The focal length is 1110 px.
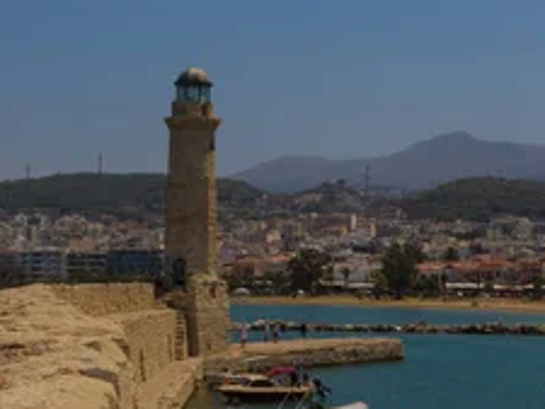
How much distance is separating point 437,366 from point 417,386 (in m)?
7.58

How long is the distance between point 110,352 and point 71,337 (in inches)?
21.2

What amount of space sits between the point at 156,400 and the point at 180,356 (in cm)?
1070

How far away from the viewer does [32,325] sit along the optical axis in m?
6.68

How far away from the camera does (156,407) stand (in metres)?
23.0

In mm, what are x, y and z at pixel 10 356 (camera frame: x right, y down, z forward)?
(-1162, 679, 5088)

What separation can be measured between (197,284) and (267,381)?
4.62 meters

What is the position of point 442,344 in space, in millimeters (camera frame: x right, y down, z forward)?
(8777, 7258, 57195)

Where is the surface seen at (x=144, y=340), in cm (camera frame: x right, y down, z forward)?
(-300, 319, 2661)

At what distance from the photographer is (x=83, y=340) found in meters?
5.55

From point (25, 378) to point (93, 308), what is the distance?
20.1 m

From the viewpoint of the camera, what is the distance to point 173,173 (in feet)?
116

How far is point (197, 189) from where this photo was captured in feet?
115

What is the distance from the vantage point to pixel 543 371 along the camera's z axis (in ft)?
137

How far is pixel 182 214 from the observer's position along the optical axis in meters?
35.0

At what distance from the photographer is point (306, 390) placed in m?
30.4

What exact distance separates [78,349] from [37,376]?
86cm

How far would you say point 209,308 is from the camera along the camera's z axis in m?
36.0
